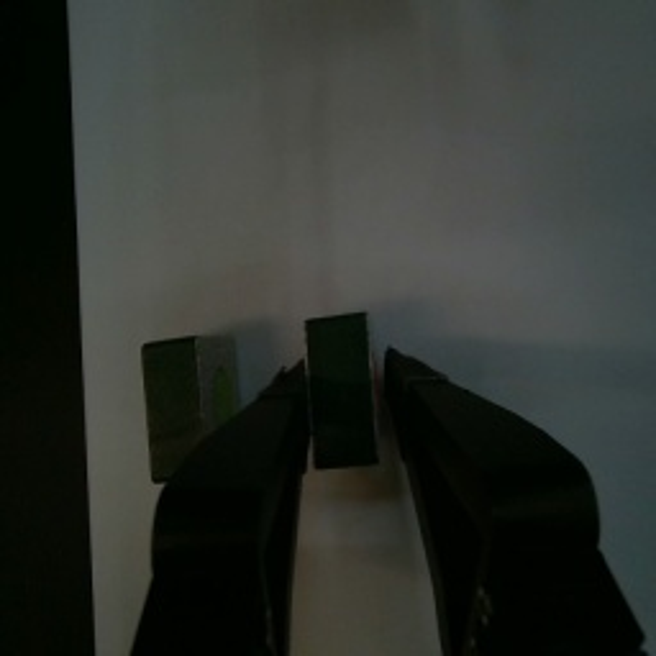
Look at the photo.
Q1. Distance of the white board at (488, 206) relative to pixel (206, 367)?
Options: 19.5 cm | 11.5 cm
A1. 11.5 cm

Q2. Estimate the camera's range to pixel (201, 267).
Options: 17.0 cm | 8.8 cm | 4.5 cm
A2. 17.0 cm

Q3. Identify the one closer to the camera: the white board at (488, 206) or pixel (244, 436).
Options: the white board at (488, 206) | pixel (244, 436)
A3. pixel (244, 436)

